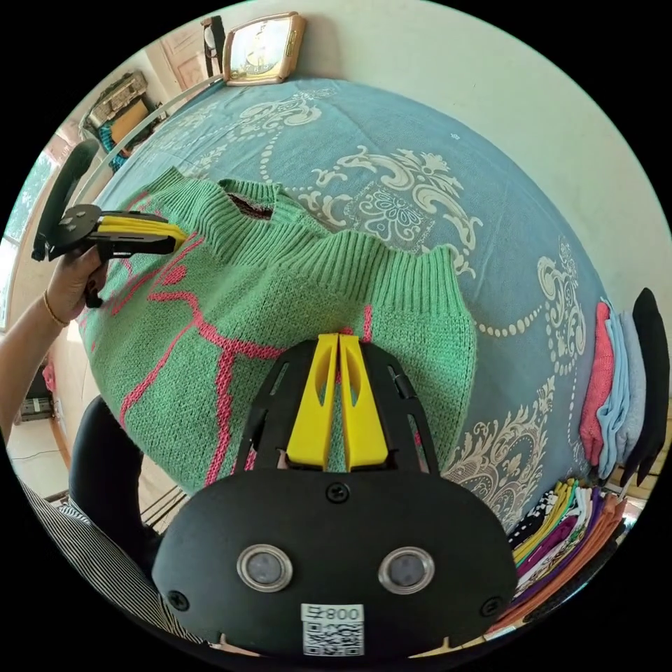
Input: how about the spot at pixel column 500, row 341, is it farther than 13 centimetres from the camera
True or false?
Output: True.
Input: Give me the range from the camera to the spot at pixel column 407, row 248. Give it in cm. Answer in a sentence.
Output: It's about 25.8 centimetres away.
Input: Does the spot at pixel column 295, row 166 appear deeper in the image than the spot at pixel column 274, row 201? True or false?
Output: True.
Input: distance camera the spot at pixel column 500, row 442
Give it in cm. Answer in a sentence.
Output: That's 22.9 centimetres.
